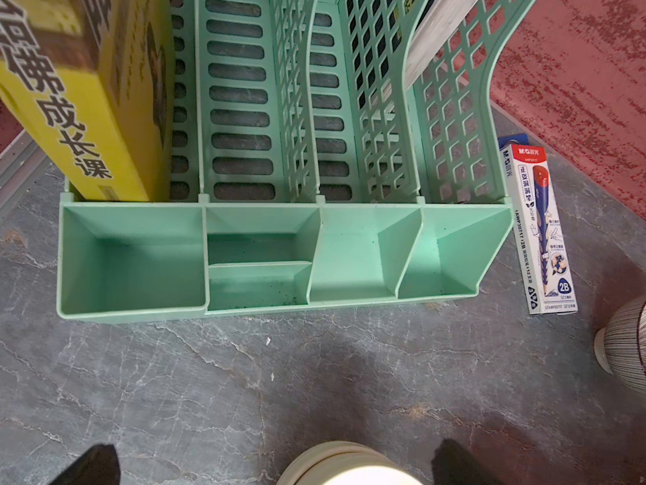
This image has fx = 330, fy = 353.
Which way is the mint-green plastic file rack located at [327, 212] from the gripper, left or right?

right

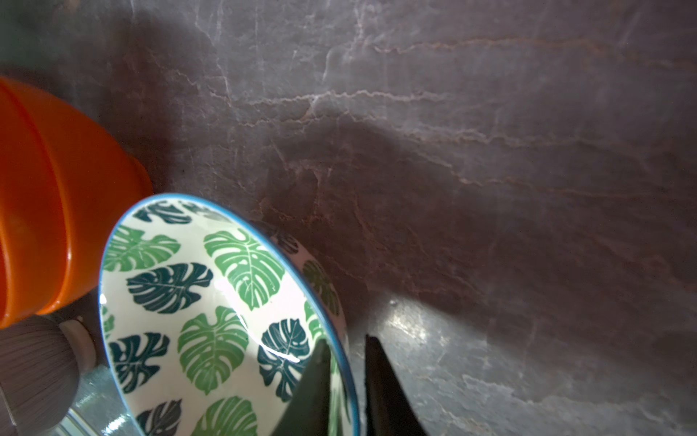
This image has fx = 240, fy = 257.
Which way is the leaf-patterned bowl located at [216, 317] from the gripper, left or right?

left

